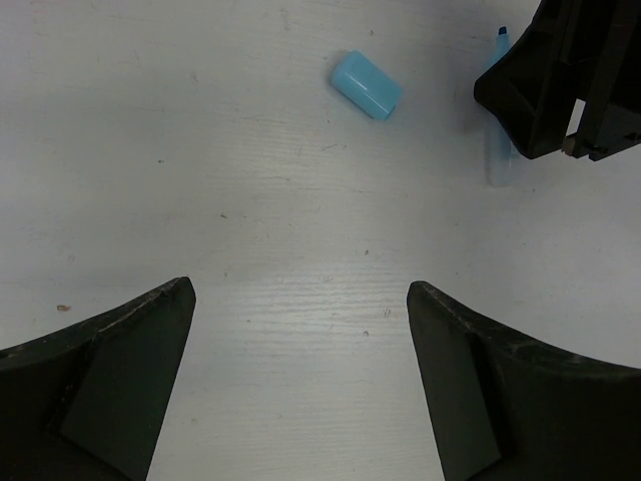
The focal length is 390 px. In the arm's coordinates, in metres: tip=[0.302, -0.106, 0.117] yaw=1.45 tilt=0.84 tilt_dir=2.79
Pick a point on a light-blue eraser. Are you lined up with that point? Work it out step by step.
Light-blue eraser: at (365, 84)
Where the gripper would land if it went straight down: (266, 260)
Offset right in the picture: about 0.056 m
Offset up in the picture: about 0.104 m
Picture right, in the arm's axes = (cos(yaw), sin(yaw)) = (cos(1.45), sin(1.45)) = (0.121, 0.993)
Picture up, in the arm's axes = (-sin(yaw), cos(yaw)) = (-0.993, 0.121)
Move = offset right * picture right + offset up * picture up = 0.056 * (0.121, 0.993) + 0.104 * (-0.993, 0.121) = (-0.096, 0.068) m
Target = tip + move = (0.302, -0.106) + (-0.096, 0.068) = (0.206, -0.038) m
Length of the move = sqrt((-0.096)^2 + 0.068^2) = 0.118 m
Lined up (within 0.02 m)? 0.118 >= 0.02, so no
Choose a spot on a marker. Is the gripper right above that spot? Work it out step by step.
Marker: at (498, 155)
Where the gripper would land if it went straight down: (266, 260)
Offset right in the picture: about 0.155 m
Offset up in the picture: about 0.069 m
Picture right, in the arm's axes = (cos(yaw), sin(yaw)) = (cos(1.45), sin(1.45)) = (0.121, 0.993)
Picture up, in the arm's axes = (-sin(yaw), cos(yaw)) = (-0.993, 0.121)
Move = offset right * picture right + offset up * picture up = 0.155 * (0.121, 0.993) + 0.069 * (-0.993, 0.121) = (-0.050, 0.162) m
Target = tip + move = (0.302, -0.106) + (-0.050, 0.162) = (0.252, 0.056) m
Length of the move = sqrt((-0.050)^2 + 0.162^2) = 0.170 m
Lined up (within 0.02 m)? 0.170 >= 0.02, so no
